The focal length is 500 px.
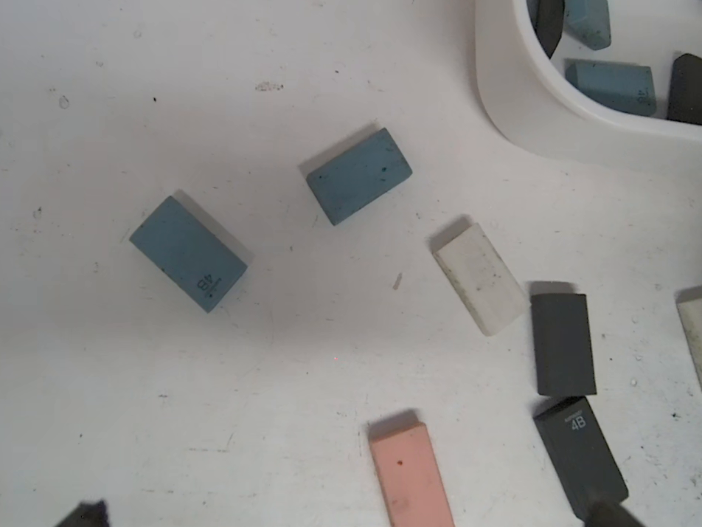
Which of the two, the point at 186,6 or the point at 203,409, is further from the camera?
the point at 186,6

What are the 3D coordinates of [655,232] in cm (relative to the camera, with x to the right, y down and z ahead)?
(15.7, -1.6, 26.0)

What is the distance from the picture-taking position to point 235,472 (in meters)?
0.208

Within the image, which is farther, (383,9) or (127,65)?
(383,9)

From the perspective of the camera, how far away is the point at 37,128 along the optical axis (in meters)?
0.213

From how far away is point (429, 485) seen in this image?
212mm

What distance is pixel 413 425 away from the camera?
21.7 cm

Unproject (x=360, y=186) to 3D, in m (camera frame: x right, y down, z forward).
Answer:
(0.004, -0.034, 0.227)

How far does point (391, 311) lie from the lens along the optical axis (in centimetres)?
23.0

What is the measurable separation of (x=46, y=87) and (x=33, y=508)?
0.540 feet

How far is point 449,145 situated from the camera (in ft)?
0.813

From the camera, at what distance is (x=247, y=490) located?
0.207 metres

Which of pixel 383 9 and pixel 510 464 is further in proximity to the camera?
pixel 383 9

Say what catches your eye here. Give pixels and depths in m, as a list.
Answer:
- loose erasers [410, 492]: 0.210 m

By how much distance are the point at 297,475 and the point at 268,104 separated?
0.157m

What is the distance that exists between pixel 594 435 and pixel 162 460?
18.7cm

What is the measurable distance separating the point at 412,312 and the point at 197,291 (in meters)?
0.096

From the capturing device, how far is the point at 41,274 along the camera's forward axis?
0.205m
